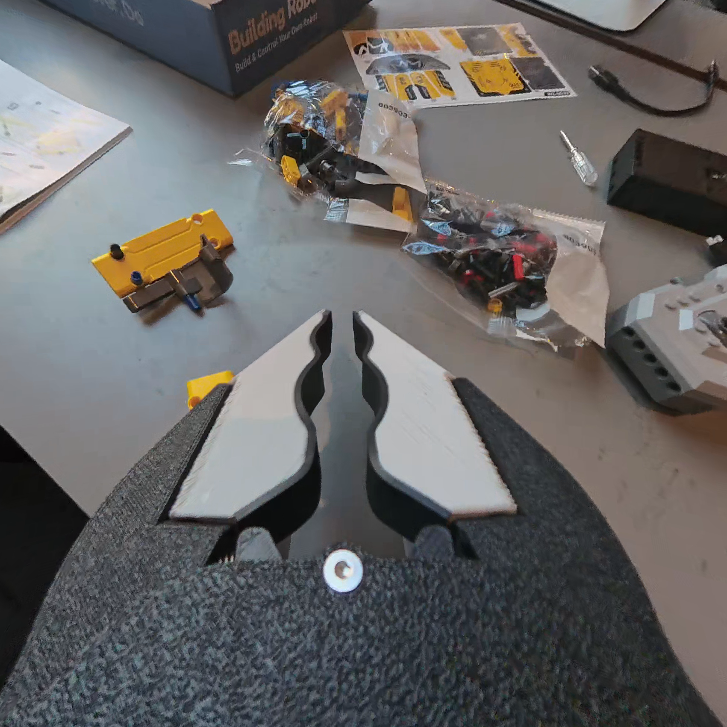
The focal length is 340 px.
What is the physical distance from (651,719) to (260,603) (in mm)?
48

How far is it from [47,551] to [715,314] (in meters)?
0.409

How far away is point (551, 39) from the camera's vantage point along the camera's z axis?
351 millimetres

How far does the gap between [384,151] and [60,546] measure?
0.336 meters

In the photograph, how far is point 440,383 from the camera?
9.7 cm

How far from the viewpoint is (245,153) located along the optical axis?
0.804 ft

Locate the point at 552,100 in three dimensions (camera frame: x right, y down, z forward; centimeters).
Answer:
(16.8, -23.6, 30.7)

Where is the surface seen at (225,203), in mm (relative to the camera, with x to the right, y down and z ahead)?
(-95, -110, 224)

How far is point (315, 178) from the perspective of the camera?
234 millimetres

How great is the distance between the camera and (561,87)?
31.7cm

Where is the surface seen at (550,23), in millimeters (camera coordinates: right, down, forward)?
(198, -366, 364)

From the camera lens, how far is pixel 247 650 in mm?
45

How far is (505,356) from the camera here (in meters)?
0.201

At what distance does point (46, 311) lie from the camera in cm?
18.1

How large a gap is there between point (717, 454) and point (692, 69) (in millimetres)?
403

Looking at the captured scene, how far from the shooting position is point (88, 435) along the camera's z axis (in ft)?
0.523

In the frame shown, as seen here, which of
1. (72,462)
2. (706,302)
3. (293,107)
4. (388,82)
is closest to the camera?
(72,462)

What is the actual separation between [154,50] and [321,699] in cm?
41.8

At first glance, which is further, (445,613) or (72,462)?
(72,462)

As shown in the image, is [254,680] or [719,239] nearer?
[254,680]

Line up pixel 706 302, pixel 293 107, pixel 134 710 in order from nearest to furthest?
pixel 134 710 → pixel 706 302 → pixel 293 107

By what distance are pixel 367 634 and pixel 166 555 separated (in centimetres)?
3.5
